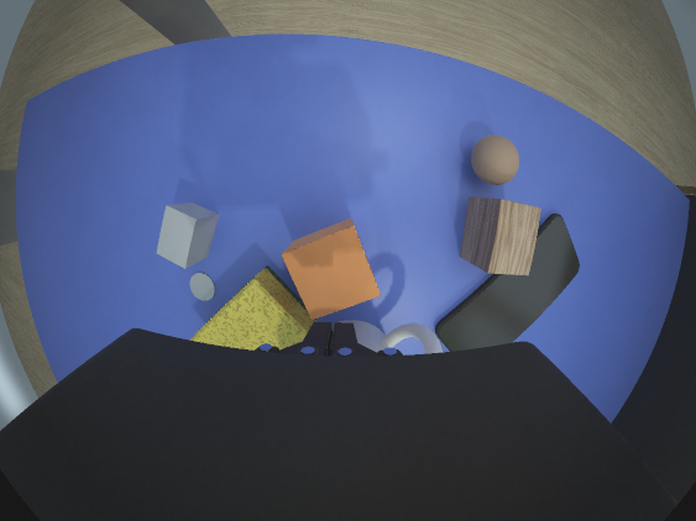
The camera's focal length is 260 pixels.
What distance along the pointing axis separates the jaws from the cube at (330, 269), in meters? 0.044 m
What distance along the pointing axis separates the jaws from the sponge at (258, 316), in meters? 0.050 m
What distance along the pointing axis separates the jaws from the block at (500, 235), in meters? 0.048 m
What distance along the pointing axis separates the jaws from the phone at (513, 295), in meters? 0.088 m
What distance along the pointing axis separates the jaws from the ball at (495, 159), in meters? 0.061 m
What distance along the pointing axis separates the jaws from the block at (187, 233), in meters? 0.048 m
